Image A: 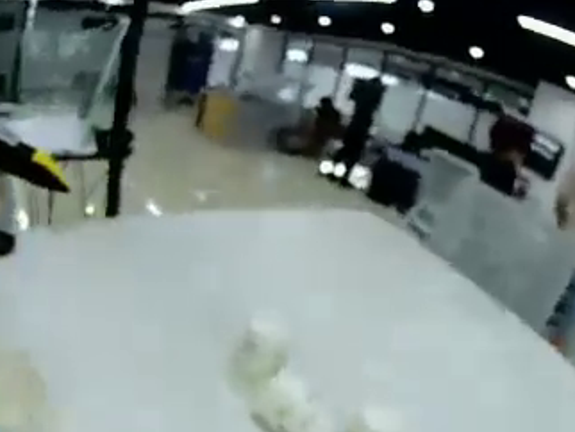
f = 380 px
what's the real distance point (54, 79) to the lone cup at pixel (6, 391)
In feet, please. 19.1 ft or so.
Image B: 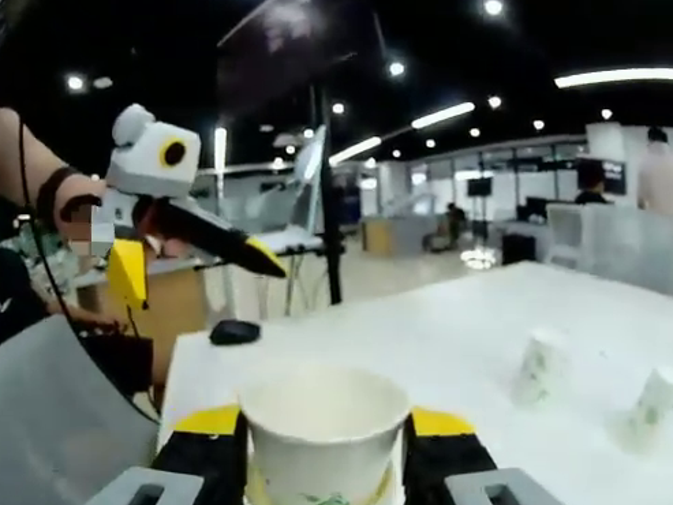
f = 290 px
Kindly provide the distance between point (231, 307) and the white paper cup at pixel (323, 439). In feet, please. That's roughly 7.2 ft.
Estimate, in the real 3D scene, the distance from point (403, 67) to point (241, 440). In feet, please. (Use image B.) 12.4 ft
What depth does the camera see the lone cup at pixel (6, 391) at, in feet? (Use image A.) It's roughly 0.6 ft from the lens.
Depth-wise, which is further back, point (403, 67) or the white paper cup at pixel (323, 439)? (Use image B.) Looks like point (403, 67).
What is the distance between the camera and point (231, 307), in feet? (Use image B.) I'd say 6.8 ft.
